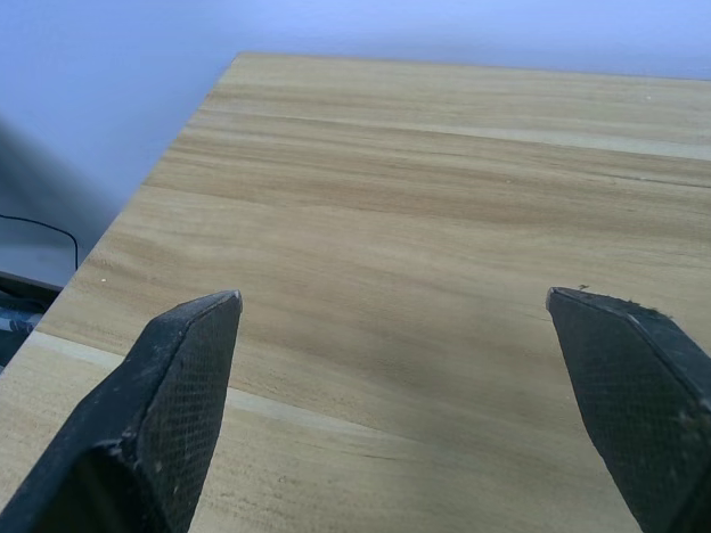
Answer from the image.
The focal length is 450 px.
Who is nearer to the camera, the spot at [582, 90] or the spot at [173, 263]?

The spot at [173, 263]

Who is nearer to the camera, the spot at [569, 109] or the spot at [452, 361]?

The spot at [452, 361]

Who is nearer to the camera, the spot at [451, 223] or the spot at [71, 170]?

The spot at [451, 223]

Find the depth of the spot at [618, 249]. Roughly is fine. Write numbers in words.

Sixteen centimetres

